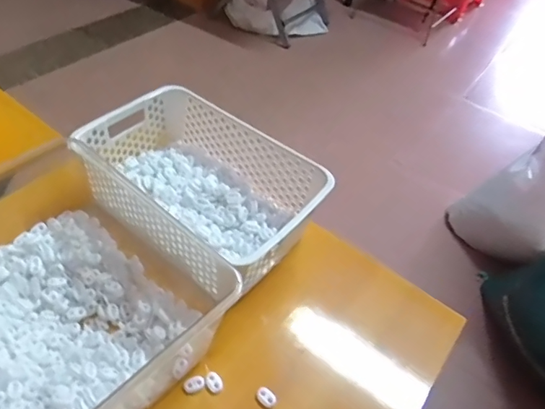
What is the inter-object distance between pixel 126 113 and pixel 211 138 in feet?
0.434

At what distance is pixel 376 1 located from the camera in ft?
8.260

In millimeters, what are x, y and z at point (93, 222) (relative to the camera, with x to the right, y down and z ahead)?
(-232, 22, 591)

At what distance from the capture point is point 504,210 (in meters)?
1.238

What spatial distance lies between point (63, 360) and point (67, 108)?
5.362 ft

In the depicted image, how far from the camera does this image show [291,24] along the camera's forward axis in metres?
2.126

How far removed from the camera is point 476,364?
3.821 feet

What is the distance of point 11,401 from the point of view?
443mm

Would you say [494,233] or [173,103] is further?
[494,233]

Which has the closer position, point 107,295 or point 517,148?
point 107,295

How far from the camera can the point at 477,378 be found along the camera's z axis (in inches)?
44.87

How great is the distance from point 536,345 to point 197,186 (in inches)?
35.07

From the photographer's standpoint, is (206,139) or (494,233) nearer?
(206,139)

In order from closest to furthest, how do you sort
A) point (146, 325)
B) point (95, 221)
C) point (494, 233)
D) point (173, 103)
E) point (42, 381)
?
point (42, 381) → point (146, 325) → point (95, 221) → point (173, 103) → point (494, 233)

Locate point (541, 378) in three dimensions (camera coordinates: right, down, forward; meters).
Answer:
(0.576, 0.375, 1.102)

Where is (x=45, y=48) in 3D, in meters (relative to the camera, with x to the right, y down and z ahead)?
(-0.906, -0.620, 1.780)

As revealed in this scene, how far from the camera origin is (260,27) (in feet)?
6.930

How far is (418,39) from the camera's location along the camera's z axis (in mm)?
2305

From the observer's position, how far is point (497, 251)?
4.346 ft

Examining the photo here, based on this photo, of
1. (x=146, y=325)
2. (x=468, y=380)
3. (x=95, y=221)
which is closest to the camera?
(x=146, y=325)

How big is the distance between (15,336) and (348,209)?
1.455m

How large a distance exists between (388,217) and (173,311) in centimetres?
136.5

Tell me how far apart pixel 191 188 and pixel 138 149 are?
0.393ft
